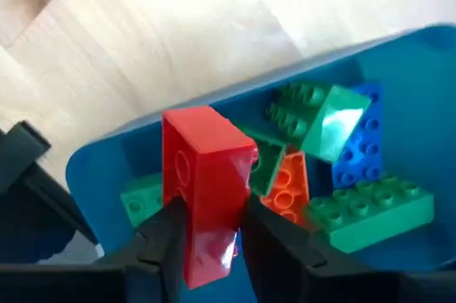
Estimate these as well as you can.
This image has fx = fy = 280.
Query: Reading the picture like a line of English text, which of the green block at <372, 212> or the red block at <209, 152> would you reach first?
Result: The red block.
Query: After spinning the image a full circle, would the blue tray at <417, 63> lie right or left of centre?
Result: Right.
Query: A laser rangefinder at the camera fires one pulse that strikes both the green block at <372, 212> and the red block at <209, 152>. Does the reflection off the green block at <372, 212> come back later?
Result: Yes.
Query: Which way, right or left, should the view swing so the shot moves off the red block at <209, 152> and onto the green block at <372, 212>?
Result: Right.
